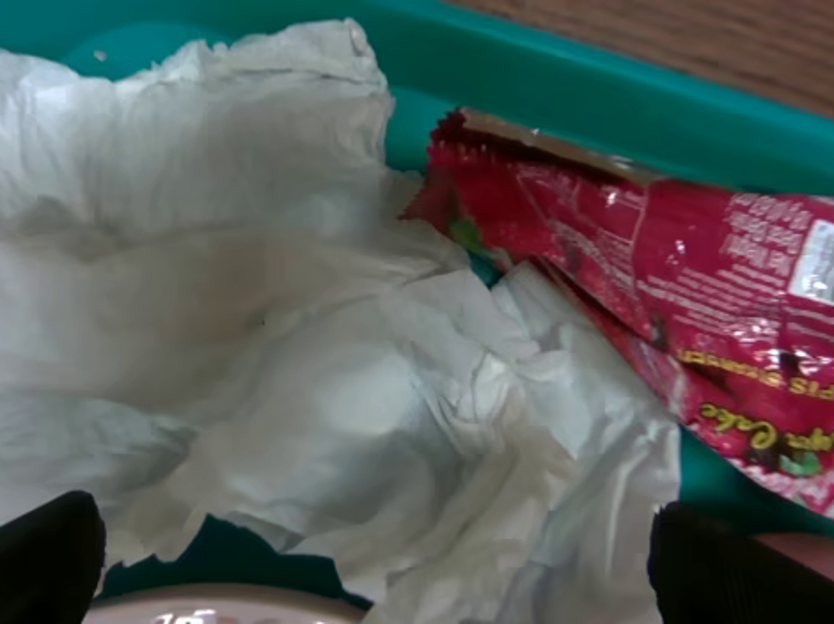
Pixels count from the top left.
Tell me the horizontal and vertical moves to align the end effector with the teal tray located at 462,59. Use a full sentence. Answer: Move 1.8 centimeters right and 6.8 centimeters up to align with the teal tray located at 462,59.
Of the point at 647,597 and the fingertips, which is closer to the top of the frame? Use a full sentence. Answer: The fingertips are nearer the top of the frame than the point at 647,597.
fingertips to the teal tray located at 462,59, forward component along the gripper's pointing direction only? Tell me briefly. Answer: About 6.4 centimeters along the axis.
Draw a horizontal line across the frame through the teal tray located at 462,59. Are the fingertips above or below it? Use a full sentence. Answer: In the frame, the fingertips are below the teal tray located at 462,59.
